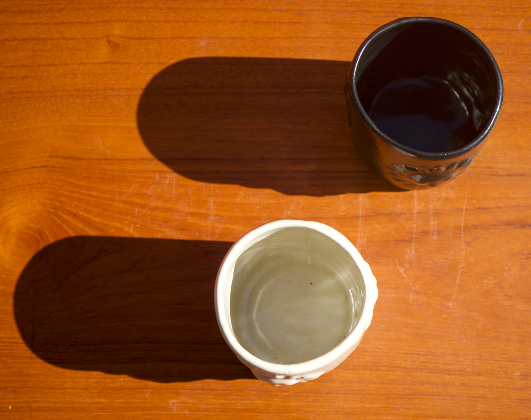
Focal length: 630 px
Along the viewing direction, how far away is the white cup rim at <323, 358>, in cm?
28.2 centimetres.
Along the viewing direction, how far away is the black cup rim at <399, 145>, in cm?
30.1 centimetres.
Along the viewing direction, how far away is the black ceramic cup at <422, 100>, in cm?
36.4 centimetres.
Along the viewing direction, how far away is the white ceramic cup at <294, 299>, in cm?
34.9 centimetres.
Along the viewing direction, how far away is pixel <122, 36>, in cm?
38.1 centimetres.
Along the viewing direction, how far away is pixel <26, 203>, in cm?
36.9 centimetres.
